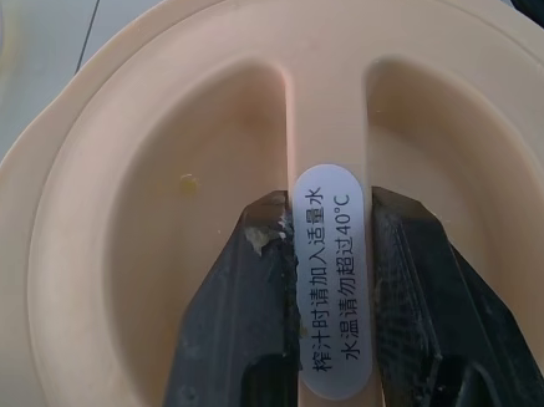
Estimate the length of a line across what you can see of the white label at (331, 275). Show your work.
Real size ≈ 4.2 cm
Opposite edges: (326, 164), (338, 400)
Size in pixels = √((338 − 326)² + (400 − 164)²) = 236 px
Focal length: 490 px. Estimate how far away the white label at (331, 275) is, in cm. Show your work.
Distance from the camera = focal length × real size ÷ size in pixels = 490 × 4.2 ÷ 236 = 8.7 cm
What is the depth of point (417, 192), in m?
0.12
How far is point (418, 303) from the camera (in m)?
0.07
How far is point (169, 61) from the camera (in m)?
0.11
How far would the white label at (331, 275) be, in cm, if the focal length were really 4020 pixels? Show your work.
Distance from the camera = focal length × real size ÷ size in pixels = 4020 × 4.2 ÷ 236 = 71.5 cm
